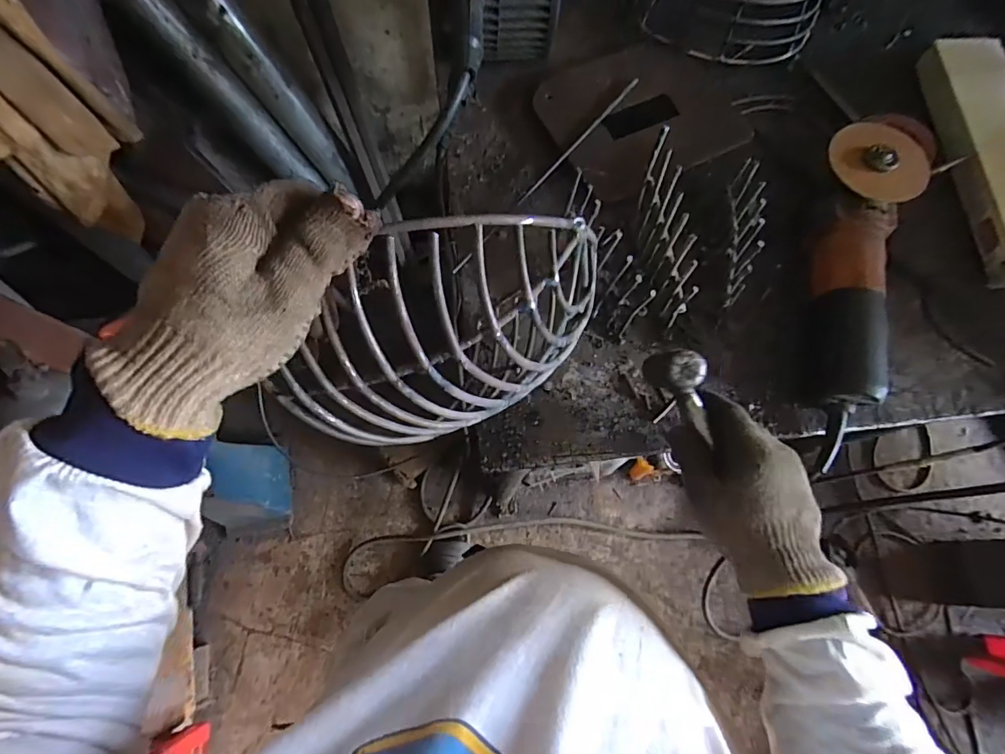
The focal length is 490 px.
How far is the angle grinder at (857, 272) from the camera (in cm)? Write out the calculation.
Edges: (889, 113), (815, 476)
Actual size ≈ 36.0 cm
Size in the image = √((889 - 815)² + (476 - 113)²) = 370 px
Depth = focal length × actual size / size in the image = 490 × 36.0 / 370 = 47.7 cm
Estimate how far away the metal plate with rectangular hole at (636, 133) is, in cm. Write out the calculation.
Edges: (559, 148), (711, 77)
Actual size ≈ 19.9 cm
Size in the image = √((711 - 559)² + (148 - 77)²) = 168 px
Depth = focal length × actual size / size in the image = 490 × 19.9 / 168 = 58.0 cm
